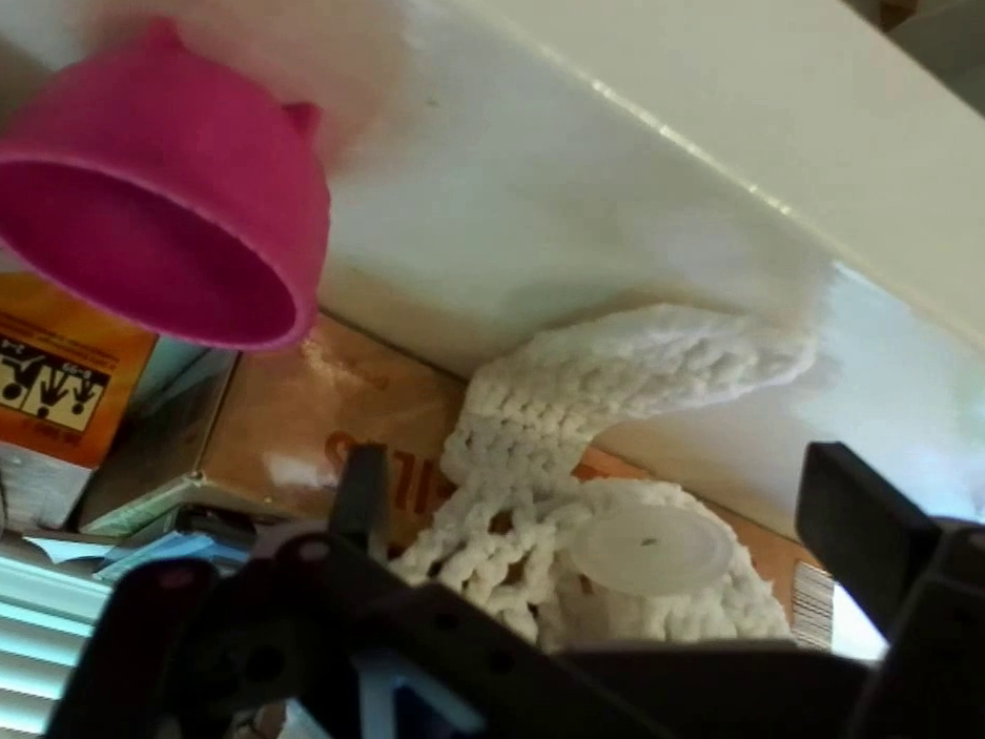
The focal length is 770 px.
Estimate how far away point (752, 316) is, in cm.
16.4
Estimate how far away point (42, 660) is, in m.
0.449
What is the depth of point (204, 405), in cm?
20.1
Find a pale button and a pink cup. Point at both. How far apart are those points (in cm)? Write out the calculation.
Pale button: at (649, 551), depth ≈ 17.3 cm
Pink cup: at (197, 130), depth ≈ 11.6 cm
Difference across the image ≈ 11.3 cm
Depth difference = 17.3 - 11.6 = 5.7 cm
Straight-line distance = √(difference across the image² + depth difference²) = √(11.3² + 5.7²) = 12.7 cm
